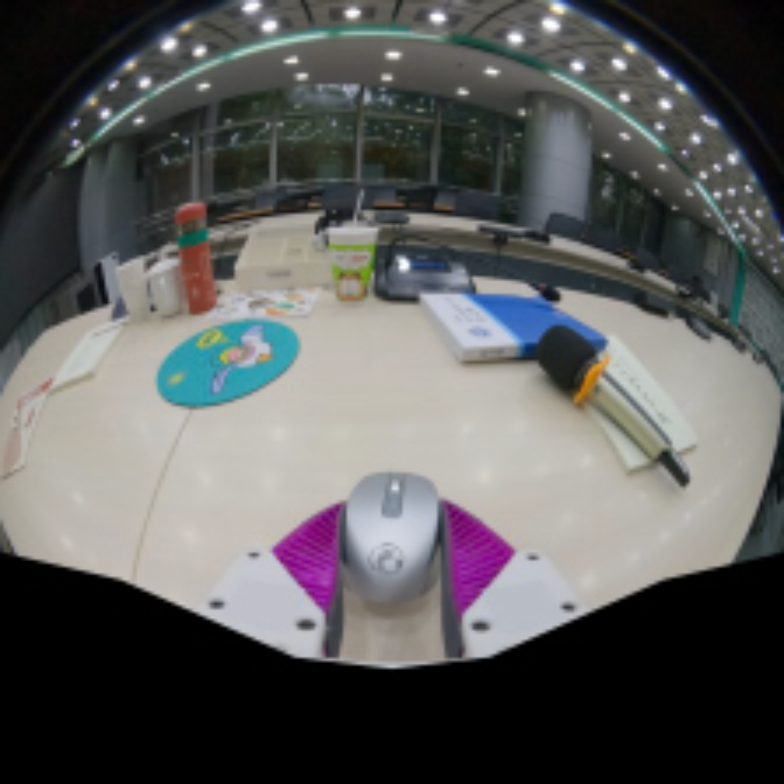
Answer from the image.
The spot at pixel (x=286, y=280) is 0.019 metres above the table.
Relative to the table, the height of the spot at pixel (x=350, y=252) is 0.099 metres.
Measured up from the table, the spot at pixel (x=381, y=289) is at 0.018 metres.
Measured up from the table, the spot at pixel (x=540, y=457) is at 0.000 metres.
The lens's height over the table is 0.213 metres.
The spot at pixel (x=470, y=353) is 0.018 metres above the table.
